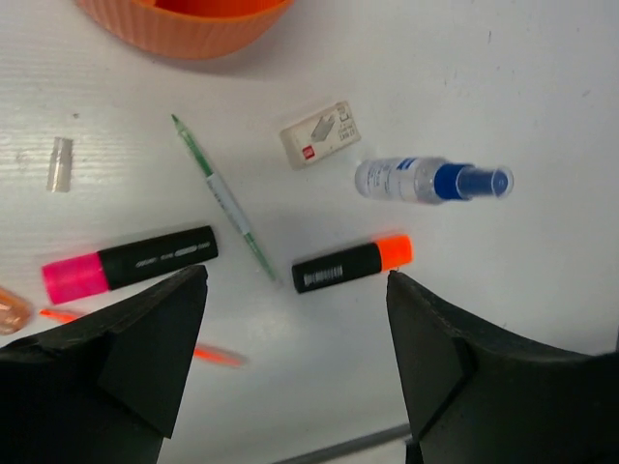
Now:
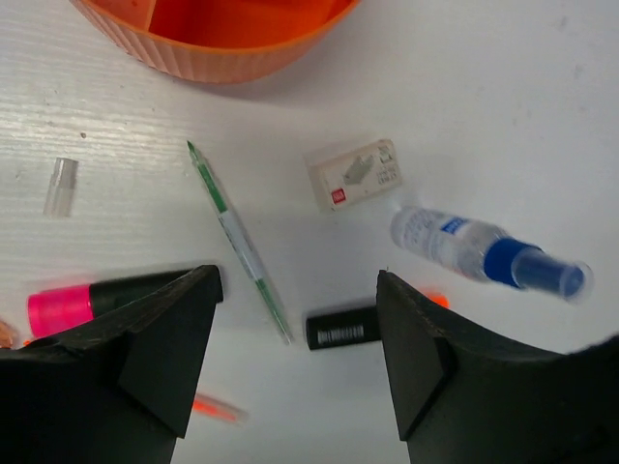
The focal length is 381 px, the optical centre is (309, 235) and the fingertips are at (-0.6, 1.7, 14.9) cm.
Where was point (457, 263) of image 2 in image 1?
[414, 193]
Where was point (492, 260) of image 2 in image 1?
[440, 183]
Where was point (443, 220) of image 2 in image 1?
[398, 162]
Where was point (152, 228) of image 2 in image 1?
[147, 196]
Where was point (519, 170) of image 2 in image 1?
[453, 122]
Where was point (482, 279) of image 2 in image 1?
[436, 202]
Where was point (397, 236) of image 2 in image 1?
[361, 185]
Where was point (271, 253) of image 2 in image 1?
[255, 209]
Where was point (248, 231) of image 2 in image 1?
[233, 191]
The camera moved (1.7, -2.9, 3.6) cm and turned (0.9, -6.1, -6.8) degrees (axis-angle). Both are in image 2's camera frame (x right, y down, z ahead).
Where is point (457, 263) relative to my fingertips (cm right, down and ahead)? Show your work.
Match in image 1: (414, 193)
Lens distortion: small
Without the rotation = (414, 193) rotated by (-0.9, 6.1, 6.8) degrees = (463, 213)
Disparity in y = 213 - 263 = -50 px
Pixels from centre = 213 - 235 = -22 px
Depth = (focal length * move down - pixels from centre * move ahead) / disparity = (381 * (-2.9) - (-22) * 3.6) / (-50) = (-1104.9 - (-79.2)) / (-50) = -1025.7 / (-50) = 20.5 cm
Right of the camera = (x - centre x) * depth / focal length = (457 - 309) * 20.5 / 381 = 8.0 cm
Down from the camera = (y - centre y) * depth / focal length = (263 - 235) * 20.5 / 381 = 1.5 cm
Offset = (right, down, depth) - fingertips = (8.0, 1.5, 20.5) - (-0.6, 1.7, 14.9) = (8.6, -0.2, 5.6) cm
Would the fingertips close on that exact spot? no
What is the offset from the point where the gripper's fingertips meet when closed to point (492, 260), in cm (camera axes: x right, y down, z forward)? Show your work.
Match in image 1: (440, 183)
Lens distortion: small
Without the rotation = (440, 183) rotated by (-0.9, 6.1, 6.8) degrees = (492, 206)
Disparity in y = 206 - 260 = -54 px
Pixels from centre = 206 - 235 = -29 px
Depth = (focal length * move down - pixels from centre * move ahead) / disparity = (381 * (-2.9) - (-29) * 3.6) / (-54) = (-1104.9 - (-104.4)) / (-54) = -1000.5 / (-54) = 18.5 cm
Right of the camera = (x - centre x) * depth / focal length = (492 - 309) * 18.5 / 381 = 8.9 cm
Down from the camera = (y - centre y) * depth / focal length = (260 - 235) * 18.5 / 381 = 1.2 cm
Offset = (right, down, depth) - fingertips = (8.9, 1.2, 18.5) - (-0.6, 1.7, 14.9) = (9.5, -0.5, 3.6) cm
Would the fingertips close on that exact spot? no
